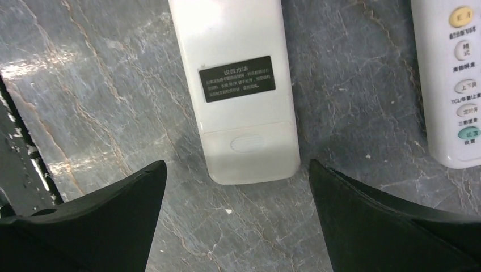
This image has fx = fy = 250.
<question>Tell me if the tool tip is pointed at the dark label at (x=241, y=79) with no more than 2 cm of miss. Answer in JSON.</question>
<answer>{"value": false}</answer>
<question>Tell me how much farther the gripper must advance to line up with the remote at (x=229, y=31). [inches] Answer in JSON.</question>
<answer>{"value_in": 1.3}</answer>
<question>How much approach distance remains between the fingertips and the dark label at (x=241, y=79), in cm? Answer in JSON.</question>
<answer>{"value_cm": 2.0}</answer>
